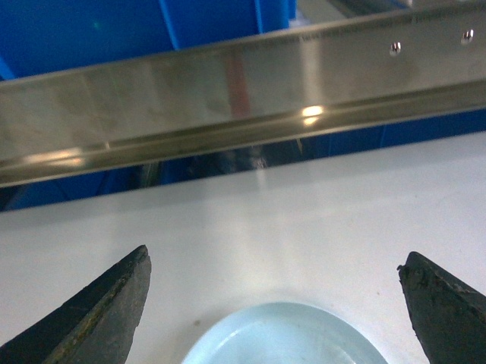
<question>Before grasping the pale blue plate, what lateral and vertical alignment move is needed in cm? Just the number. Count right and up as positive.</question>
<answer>(+1.8, -16.5)</answer>
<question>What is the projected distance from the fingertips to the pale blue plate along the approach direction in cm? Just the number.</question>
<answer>8.3</answer>
